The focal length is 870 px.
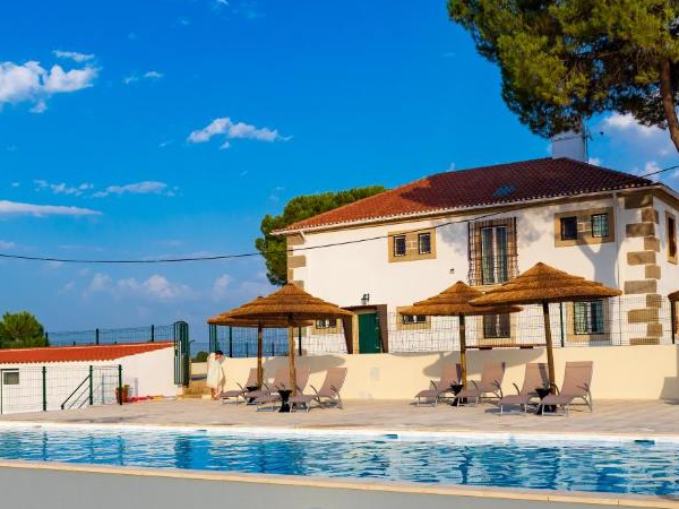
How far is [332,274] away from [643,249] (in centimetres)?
1009

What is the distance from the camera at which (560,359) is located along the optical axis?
744 inches

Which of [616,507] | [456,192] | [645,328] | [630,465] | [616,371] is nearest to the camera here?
[616,507]

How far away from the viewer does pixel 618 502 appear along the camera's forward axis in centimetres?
574

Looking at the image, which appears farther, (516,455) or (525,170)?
(525,170)

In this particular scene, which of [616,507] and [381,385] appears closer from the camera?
[616,507]

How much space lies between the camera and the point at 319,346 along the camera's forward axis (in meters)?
28.2

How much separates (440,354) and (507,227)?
6666 mm

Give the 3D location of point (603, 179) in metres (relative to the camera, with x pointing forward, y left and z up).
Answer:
(24.87, -7.63, 2.17)

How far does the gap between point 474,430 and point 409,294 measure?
47.6ft

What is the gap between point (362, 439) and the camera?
13.1 m

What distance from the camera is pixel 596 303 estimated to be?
2363 centimetres

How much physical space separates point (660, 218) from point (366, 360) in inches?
372

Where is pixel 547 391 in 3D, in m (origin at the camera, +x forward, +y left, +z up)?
(15.01, -3.62, -2.40)

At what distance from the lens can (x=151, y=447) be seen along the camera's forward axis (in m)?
13.8

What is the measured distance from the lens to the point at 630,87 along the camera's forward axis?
2306cm

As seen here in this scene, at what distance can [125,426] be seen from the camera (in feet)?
52.6

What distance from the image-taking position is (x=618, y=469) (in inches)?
377

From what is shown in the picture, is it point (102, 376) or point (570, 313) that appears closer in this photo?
point (570, 313)

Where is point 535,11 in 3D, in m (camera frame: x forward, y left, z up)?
(21.87, -4.97, 6.14)

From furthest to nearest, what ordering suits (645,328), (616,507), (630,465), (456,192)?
1. (456,192)
2. (645,328)
3. (630,465)
4. (616,507)

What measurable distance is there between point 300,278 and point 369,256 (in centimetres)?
289

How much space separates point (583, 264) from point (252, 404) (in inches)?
403
